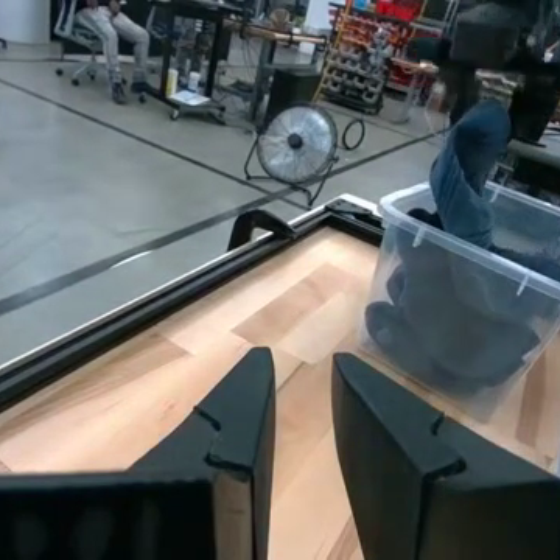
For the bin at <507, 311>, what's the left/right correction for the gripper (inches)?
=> Estimate: 6.8 inches right.
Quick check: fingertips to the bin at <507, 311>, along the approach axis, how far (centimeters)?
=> 25.3 centimeters or so.
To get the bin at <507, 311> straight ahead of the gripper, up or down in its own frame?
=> It's down.
